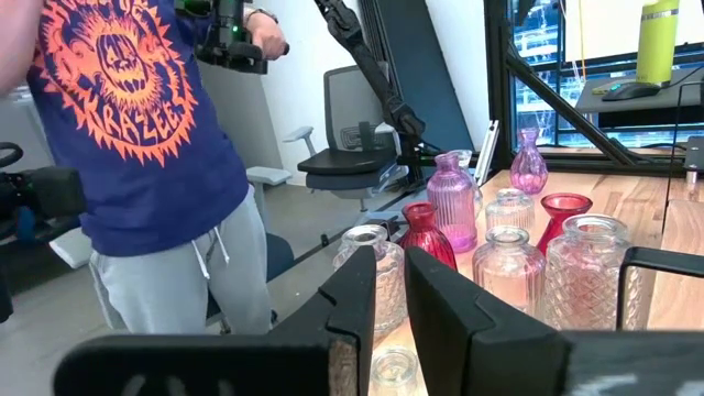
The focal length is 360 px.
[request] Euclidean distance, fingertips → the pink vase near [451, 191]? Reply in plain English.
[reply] The separation between the fingertips and the pink vase near [451, 191] measures 369 mm.
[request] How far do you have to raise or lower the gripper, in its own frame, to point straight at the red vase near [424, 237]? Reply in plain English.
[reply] The up/down move of the end effector in its own frame that lines it up with the red vase near [424, 237] is 109 mm down.
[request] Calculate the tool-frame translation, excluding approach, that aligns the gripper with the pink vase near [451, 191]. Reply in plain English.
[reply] Aligning the claw with the pink vase near [451, 191] in the gripper's frame takes 108 mm to the right and 97 mm down.
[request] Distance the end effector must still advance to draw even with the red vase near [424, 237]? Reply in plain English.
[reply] In the gripper's forward direction, the gap from the tips to the red vase near [424, 237] measures 233 mm.
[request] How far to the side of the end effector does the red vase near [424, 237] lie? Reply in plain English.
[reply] The left/right gap between the gripper fingers and the red vase near [424, 237] measures 56 mm to the right.
